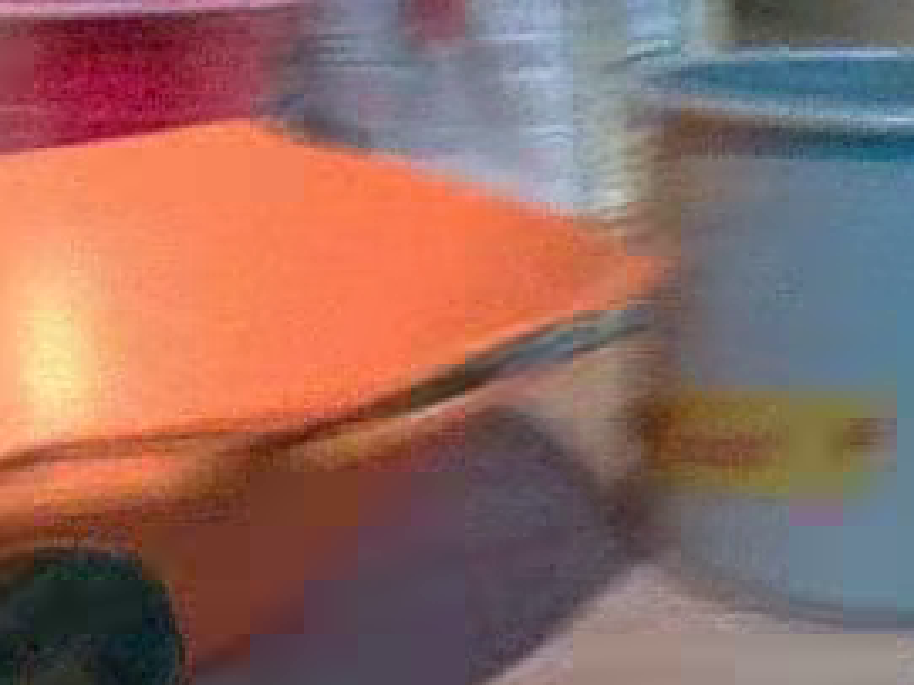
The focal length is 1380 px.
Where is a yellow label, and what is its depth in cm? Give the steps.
Location: (784, 447)
Edges: (770, 393), (770, 497)
Apparent size = 497 - 393 = 104 px
Actual size ≈ 1.7 cm
Distance from the camera = focal length × actual size / apparent size = 1380 × 1.7 / 104 = 22.6 cm
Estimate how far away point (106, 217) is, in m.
0.283
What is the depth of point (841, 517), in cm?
20.8
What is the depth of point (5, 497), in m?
0.131
